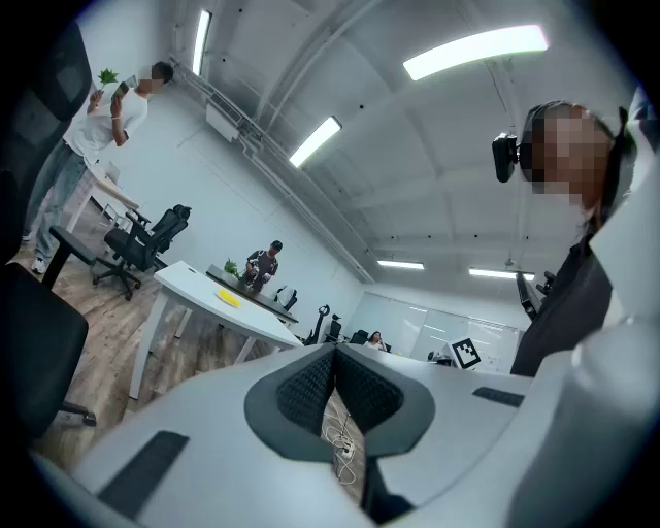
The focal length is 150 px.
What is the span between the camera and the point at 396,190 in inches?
114.27

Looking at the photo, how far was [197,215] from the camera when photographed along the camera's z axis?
8.116 ft

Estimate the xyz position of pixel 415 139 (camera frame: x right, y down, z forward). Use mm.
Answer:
(1319, -2005, 1913)

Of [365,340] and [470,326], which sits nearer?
[470,326]

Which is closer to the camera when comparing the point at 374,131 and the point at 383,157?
the point at 374,131

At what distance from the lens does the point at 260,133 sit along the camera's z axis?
6.950 ft

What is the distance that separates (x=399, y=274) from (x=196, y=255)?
524.1 centimetres

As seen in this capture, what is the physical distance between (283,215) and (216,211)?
150.8cm

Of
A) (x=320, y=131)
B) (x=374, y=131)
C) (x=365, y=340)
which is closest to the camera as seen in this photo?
(x=320, y=131)

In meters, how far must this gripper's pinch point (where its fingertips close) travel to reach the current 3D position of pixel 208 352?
1.936

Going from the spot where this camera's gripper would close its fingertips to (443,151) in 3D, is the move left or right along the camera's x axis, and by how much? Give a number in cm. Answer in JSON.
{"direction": "right", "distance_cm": 175.7}

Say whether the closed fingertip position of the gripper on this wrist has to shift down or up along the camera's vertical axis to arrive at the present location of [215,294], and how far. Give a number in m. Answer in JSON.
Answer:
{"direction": "down", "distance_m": 0.119}

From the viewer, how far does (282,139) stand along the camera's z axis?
2.828 metres

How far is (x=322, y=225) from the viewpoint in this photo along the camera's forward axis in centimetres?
356.9

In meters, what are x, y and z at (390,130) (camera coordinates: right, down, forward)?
(0.938, -2.185, 1.969)

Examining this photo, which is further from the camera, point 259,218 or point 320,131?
point 259,218

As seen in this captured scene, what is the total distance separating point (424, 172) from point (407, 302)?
3165 mm

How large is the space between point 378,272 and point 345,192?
2838mm

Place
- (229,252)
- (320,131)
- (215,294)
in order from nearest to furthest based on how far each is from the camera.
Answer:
(215,294)
(320,131)
(229,252)

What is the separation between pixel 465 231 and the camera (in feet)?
8.862

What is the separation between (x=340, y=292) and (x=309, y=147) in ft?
12.750

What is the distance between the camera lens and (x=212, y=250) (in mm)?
2731

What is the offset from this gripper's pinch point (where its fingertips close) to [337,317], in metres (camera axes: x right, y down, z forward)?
(0.161, 1.547, 4.544)

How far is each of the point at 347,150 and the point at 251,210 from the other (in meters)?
2.392

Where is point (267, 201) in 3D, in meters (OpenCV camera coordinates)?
(-1.509, -1.490, 3.341)

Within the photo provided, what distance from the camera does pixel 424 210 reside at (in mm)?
2952

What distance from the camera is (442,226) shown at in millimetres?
2959
